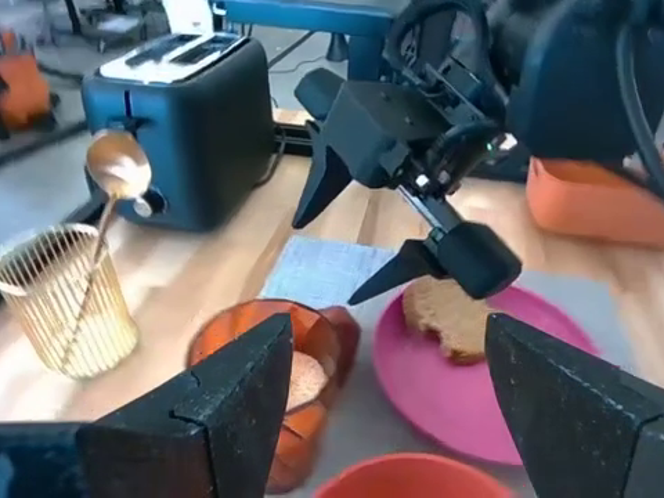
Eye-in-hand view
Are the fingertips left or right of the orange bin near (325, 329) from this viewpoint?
right
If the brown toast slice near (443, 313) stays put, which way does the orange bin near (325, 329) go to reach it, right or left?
right
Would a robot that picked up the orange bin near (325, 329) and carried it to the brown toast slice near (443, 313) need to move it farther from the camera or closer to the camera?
farther
